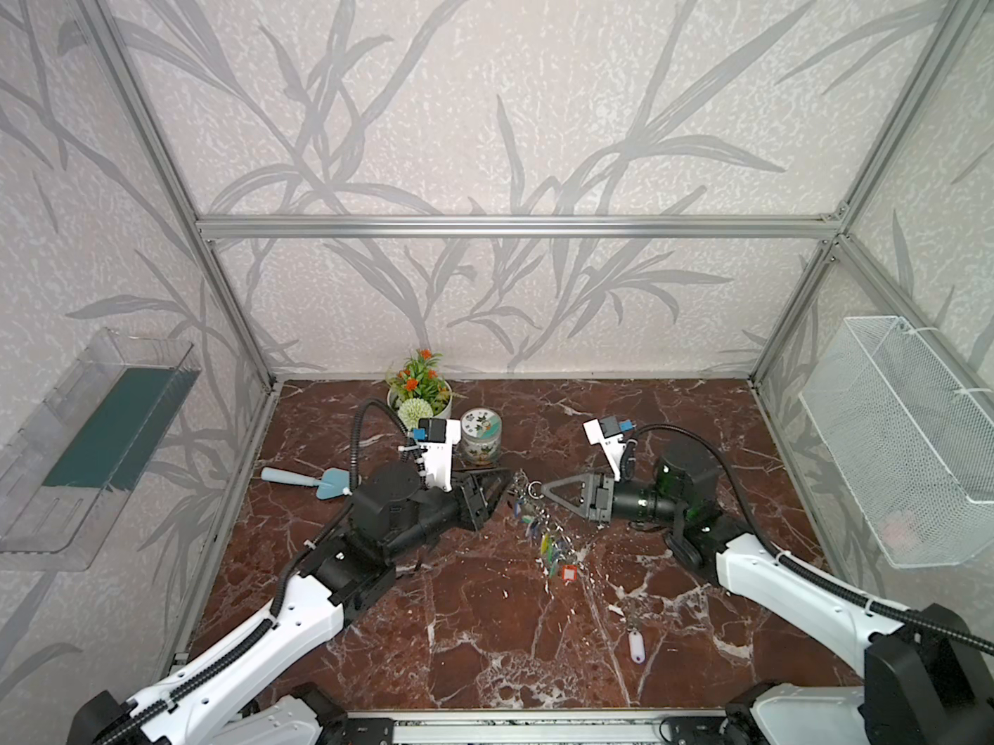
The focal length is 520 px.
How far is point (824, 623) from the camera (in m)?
0.49
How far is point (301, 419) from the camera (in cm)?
116.4
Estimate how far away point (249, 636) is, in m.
0.47
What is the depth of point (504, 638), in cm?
85.4
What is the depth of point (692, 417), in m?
1.18
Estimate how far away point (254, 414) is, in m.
1.24
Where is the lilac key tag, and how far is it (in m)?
(637, 645), 0.849 m
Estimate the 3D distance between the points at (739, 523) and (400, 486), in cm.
41.2
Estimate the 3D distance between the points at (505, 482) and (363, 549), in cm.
20.8
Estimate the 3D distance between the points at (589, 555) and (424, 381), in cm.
45.9
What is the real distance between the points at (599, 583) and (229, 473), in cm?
80.7
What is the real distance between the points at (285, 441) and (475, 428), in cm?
42.7
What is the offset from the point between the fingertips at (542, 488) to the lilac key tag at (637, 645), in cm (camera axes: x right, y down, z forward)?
16.6, 27.0, 10.6
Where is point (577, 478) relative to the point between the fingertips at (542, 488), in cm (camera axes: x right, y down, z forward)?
4.6, -1.7, -2.5
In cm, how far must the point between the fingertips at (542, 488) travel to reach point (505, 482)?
7.1
